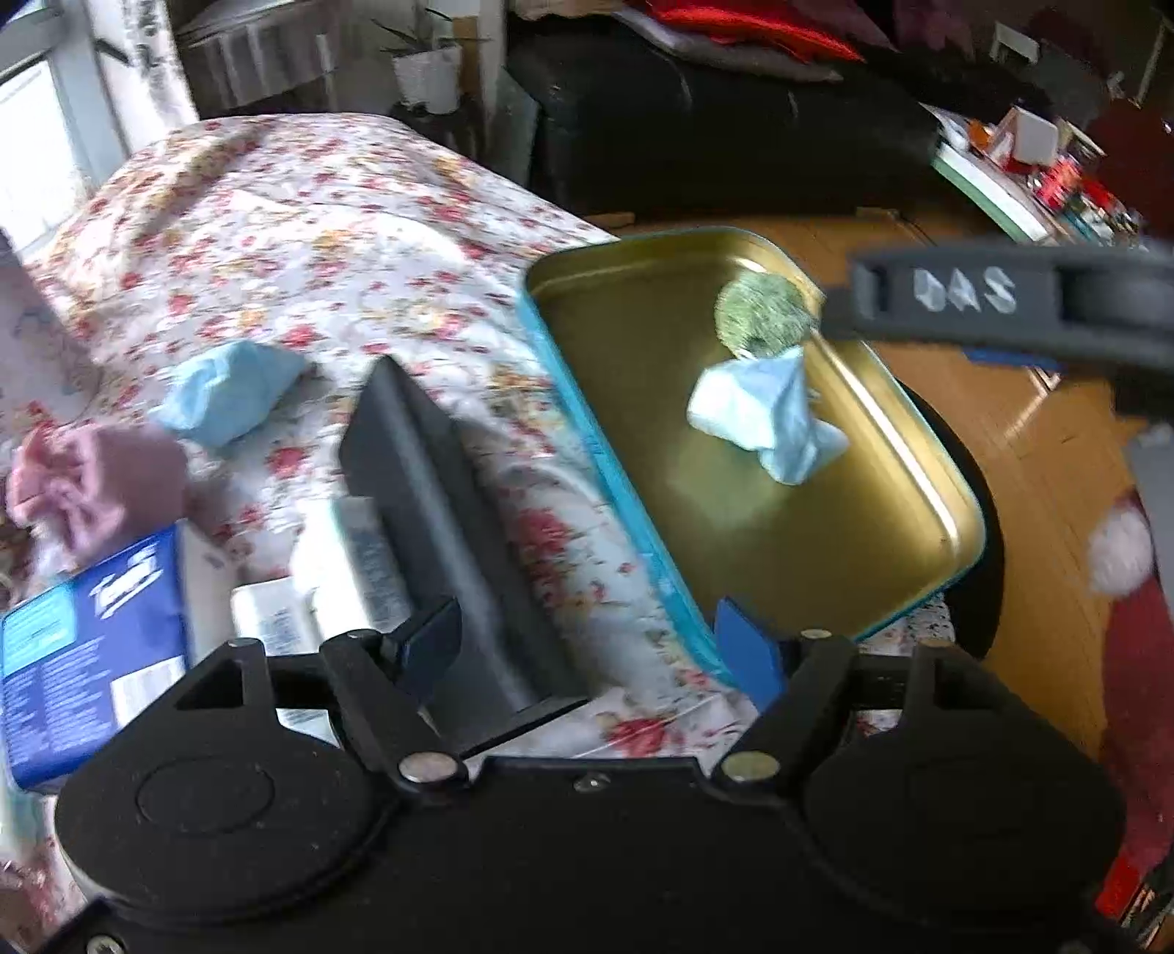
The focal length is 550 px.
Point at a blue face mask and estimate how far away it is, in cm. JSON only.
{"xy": [752, 402], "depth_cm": 26.6}
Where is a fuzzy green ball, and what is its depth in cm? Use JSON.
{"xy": [760, 312], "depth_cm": 31.1}
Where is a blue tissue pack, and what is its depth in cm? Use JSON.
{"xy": [136, 624], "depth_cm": 15.6}
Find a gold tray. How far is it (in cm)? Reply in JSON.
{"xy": [841, 551], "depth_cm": 28.4}
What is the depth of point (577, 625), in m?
0.233
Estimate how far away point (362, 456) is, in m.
0.228
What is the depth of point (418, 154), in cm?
48.5
